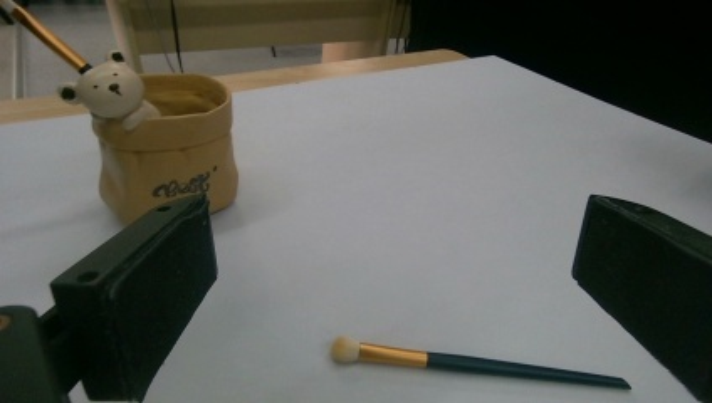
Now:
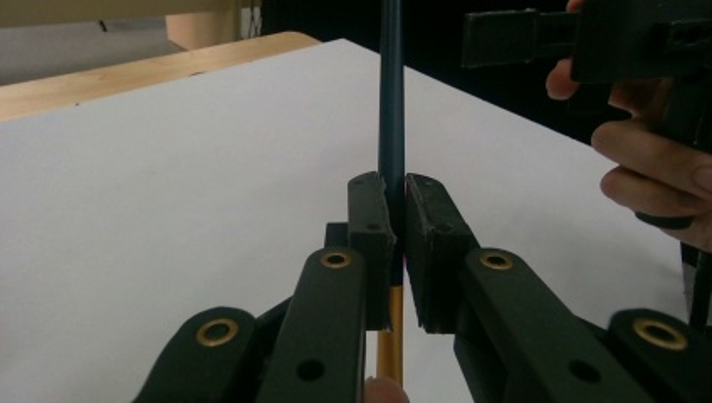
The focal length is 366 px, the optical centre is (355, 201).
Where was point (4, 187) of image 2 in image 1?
[260, 125]
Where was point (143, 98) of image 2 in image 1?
[337, 84]
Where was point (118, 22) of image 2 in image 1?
[284, 49]
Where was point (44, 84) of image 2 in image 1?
[270, 73]
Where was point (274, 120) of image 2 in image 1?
[434, 108]
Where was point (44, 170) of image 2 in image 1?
[281, 119]
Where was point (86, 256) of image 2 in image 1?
[310, 169]
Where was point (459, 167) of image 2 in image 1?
[602, 163]
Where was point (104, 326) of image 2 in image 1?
[325, 208]
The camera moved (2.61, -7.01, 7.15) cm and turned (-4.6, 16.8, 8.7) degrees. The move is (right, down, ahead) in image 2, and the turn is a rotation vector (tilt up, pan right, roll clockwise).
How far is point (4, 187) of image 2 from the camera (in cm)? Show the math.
Same point in image 1: (260, 125)
Lens distortion: small
With the camera's turn undone = (260, 125) rotated by (4.6, -16.8, -8.7) degrees = (113, 108)
Shift in x = 113 - 4 = 109 px
Pixels from centre = 113 - 355 = -242 px
Depth = (focal length * move right - pixels from centre * move ahead) / shift = (366 * 2.61 - (-242) * 7.15) / 109 = (955.26 - (-1730.3)) / 109 = 2685.56 / 109 = 24.6 cm
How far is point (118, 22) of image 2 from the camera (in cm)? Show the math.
Same point in image 1: (284, 49)
Lens distortion: small
With the camera's turn undone = (284, 49) rotated by (4.6, -16.8, -8.7) degrees = (127, 15)
Shift in x = 127 - 118 = 9 px, too small to triangulate
Depth: about 213.7 cm
